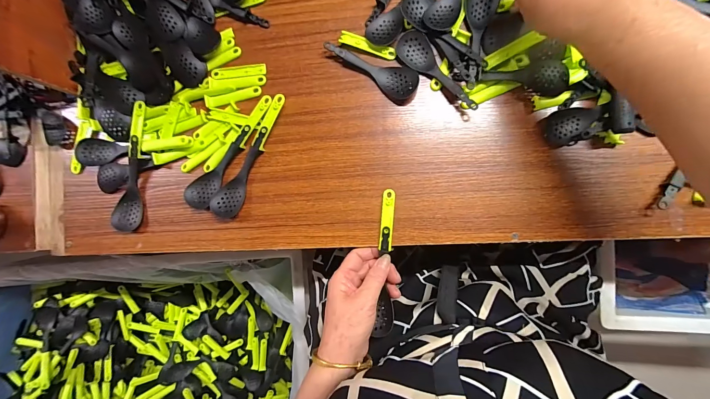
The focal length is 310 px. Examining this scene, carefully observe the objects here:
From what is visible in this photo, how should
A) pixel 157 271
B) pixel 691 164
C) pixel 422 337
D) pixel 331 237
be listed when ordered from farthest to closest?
pixel 157 271 → pixel 331 237 → pixel 422 337 → pixel 691 164

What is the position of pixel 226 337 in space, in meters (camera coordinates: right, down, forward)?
(-0.322, 0.346, 0.776)

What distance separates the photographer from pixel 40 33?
40.6 centimetres

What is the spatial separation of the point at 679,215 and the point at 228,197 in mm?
542

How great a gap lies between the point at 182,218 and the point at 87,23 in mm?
294

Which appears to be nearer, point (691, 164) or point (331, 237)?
point (691, 164)

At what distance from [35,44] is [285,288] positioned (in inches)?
22.07

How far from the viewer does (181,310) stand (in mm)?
789

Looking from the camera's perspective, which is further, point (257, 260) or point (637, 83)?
point (257, 260)

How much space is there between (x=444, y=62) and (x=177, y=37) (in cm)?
35.7

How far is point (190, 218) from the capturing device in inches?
16.76

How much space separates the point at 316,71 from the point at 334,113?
0.062m

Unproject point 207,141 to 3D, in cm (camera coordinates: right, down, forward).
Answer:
(-20.2, -8.0, 42.4)

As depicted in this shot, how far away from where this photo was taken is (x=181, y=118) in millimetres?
427

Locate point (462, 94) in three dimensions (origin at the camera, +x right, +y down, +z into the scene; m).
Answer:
(0.129, -0.127, 0.374)

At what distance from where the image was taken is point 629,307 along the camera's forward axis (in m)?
0.568

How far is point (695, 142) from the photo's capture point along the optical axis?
226 mm

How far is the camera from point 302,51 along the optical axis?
419mm

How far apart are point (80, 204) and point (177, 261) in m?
0.253

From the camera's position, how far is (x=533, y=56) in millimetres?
374

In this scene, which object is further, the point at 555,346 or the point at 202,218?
the point at 202,218

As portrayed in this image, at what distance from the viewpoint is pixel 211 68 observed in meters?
0.430

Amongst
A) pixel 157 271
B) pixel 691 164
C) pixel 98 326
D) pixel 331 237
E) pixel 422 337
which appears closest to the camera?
pixel 691 164
